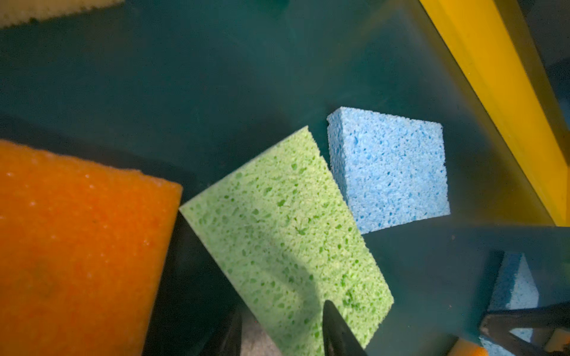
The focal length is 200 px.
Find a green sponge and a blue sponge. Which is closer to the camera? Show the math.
Green sponge: at (272, 221), depth ≈ 8.8 cm
Blue sponge: at (386, 150), depth ≈ 14.1 cm
Comparison: 8.8 < 14.1
Closer to the camera: green sponge
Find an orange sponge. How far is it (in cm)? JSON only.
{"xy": [88, 217], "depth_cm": 6.6}
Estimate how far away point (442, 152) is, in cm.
17.3
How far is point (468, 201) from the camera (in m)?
0.219
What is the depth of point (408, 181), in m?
0.150
